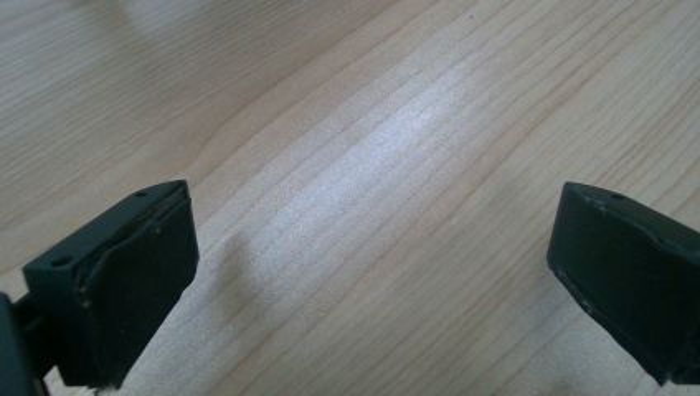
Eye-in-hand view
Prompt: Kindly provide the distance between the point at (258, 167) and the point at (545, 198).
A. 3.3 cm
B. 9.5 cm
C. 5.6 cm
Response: B.

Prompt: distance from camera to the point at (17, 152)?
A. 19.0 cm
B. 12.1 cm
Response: B.

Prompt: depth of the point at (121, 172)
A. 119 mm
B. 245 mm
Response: A.

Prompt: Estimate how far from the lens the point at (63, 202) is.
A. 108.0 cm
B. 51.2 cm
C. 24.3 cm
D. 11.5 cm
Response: D.

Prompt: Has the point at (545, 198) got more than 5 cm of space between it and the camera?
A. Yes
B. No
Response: A.

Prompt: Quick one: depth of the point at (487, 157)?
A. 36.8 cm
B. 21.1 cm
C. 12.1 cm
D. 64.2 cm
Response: C.

